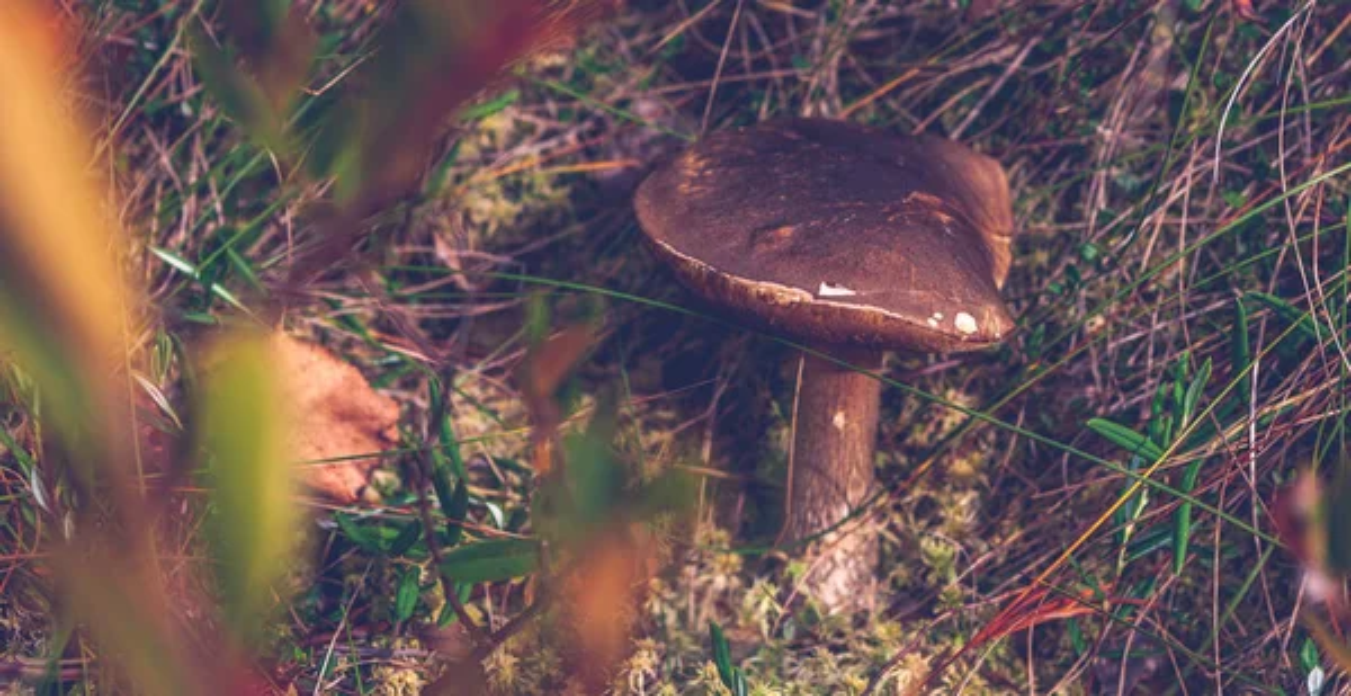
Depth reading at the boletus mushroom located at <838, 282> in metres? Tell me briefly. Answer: 0.344 metres.
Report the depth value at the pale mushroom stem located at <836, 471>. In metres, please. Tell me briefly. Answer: Roughly 0.416 metres.
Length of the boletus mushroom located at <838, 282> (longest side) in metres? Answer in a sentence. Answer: It's 0.113 metres long.
